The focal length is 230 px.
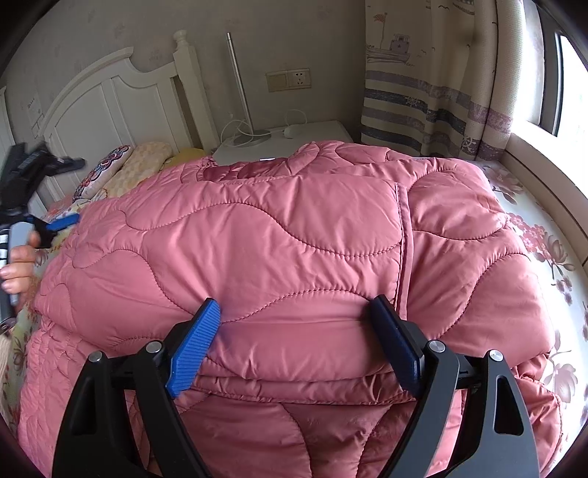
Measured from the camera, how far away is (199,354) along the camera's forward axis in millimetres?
80

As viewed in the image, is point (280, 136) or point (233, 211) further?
point (280, 136)

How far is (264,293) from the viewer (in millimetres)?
106

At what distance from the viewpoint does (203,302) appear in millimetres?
109

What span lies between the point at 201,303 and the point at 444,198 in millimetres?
174

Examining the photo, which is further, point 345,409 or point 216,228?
point 216,228

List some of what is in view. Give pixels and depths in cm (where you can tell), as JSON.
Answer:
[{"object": "white headboard", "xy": [110, 110]}, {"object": "white nightstand", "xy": [287, 143], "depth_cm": 73.4}, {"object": "large pink quilted coat", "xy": [294, 239], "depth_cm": 11.9}, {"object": "striped curtain", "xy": [433, 92], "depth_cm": 35.5}, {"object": "flowered bed sheet", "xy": [544, 257]}]

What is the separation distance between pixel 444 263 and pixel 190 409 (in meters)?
0.164

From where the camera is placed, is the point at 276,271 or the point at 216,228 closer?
the point at 276,271

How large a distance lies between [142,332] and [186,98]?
984mm

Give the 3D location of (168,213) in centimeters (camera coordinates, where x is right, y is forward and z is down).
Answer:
(-9.8, 15.3, -2.2)

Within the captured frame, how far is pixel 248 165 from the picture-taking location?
0.927ft

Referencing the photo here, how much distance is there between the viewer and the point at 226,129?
88.9cm

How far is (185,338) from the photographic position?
0.075m

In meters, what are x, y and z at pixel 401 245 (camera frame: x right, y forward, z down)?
(0.058, 0.115, 0.002)

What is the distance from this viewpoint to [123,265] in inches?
4.90

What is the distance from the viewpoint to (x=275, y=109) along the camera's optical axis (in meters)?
0.838

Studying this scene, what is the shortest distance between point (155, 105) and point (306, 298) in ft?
3.596
